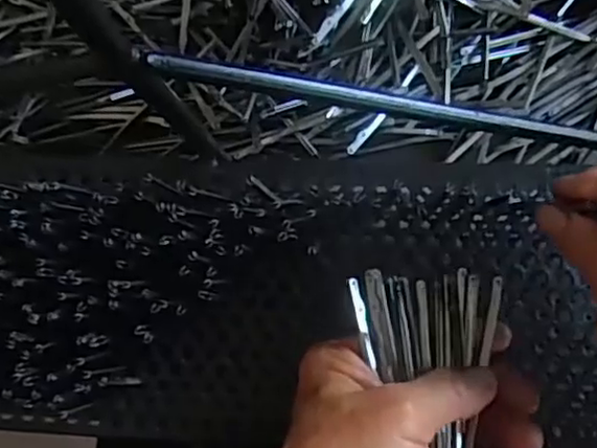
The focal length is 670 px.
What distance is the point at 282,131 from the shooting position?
386 mm

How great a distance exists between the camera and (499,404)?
287mm

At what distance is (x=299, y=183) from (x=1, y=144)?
0.186m

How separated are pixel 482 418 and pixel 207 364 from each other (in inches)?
5.30

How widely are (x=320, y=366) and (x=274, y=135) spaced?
0.152 metres

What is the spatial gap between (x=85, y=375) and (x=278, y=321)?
3.84 inches

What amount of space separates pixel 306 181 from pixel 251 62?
0.077 m

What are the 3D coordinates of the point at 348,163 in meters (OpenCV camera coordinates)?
(0.029, -0.036, 0.412)

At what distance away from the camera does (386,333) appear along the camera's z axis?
0.288 meters

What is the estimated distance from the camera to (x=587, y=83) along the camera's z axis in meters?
0.407

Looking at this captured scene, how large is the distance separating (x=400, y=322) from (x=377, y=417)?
50mm

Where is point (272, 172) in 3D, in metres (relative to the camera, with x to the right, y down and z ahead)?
(-0.017, -0.030, 0.399)

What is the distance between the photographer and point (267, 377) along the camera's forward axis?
34.0cm

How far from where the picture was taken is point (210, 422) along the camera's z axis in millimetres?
337

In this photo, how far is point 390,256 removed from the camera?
325 mm

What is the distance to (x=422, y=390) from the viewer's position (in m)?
0.264

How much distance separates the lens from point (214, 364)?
339 millimetres

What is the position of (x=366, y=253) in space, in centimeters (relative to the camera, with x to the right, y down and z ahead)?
(3.2, 1.5, 32.6)
